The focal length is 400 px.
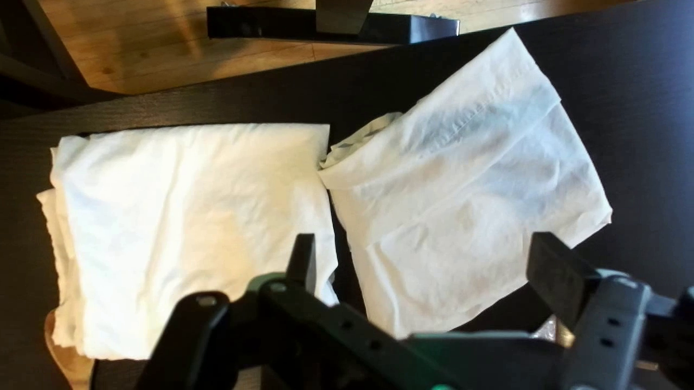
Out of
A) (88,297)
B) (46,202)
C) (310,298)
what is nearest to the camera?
(310,298)

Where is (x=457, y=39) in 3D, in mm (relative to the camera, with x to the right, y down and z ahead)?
(110, -163, 408)

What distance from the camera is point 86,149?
37.2 cm

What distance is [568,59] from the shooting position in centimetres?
41.5

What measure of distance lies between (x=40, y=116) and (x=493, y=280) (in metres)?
0.474

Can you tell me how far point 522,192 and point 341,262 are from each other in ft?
0.646

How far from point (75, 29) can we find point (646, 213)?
4.390ft

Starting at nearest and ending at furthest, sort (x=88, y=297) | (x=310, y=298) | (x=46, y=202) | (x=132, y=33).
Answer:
(x=310, y=298) < (x=88, y=297) < (x=46, y=202) < (x=132, y=33)

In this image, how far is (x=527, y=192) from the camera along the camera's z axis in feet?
1.313

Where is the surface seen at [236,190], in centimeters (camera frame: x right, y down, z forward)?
(-11.4, -0.7, 39.8)

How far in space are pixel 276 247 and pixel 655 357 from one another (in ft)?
1.059

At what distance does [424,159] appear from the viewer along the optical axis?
355 millimetres

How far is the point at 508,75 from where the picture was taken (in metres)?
0.377

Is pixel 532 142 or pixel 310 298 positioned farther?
pixel 532 142

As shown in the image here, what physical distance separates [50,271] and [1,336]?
0.091 meters

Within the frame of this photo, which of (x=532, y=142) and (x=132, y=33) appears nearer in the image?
(x=532, y=142)

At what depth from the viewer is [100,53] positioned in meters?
1.096

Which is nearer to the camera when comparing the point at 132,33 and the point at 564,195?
the point at 564,195

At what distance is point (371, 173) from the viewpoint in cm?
35.2

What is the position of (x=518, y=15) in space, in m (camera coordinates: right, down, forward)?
(0.497, -0.537, 1.174)

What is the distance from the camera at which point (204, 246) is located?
394mm

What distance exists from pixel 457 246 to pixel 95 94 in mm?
661

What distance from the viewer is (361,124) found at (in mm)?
412
